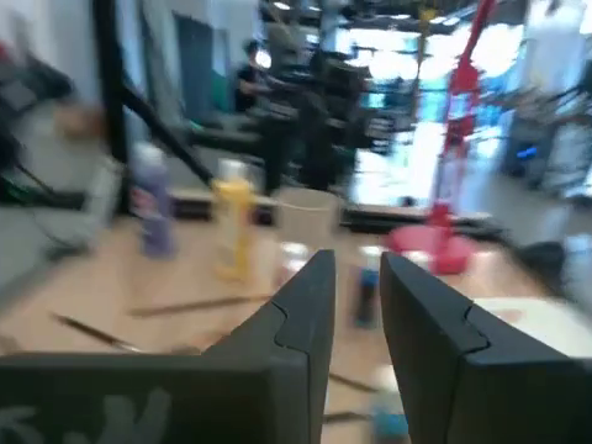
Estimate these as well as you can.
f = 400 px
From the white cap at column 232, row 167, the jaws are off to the right as seen in the photo.
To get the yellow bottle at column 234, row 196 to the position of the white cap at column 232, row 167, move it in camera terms 0.3 centimetres left, 3.8 centimetres up and 0.0 centimetres forward.
